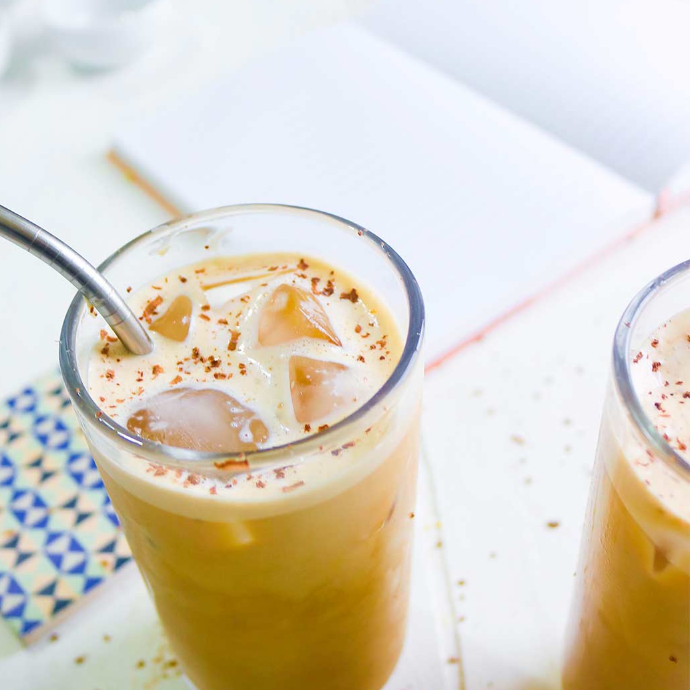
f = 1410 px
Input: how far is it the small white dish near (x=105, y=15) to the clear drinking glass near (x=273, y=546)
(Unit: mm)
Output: About 420 millimeters
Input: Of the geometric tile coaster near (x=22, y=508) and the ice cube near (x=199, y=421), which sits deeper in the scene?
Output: The geometric tile coaster
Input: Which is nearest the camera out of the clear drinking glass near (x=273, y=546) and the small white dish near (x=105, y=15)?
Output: The clear drinking glass
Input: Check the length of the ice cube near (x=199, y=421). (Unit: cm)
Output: About 3.1 centimeters
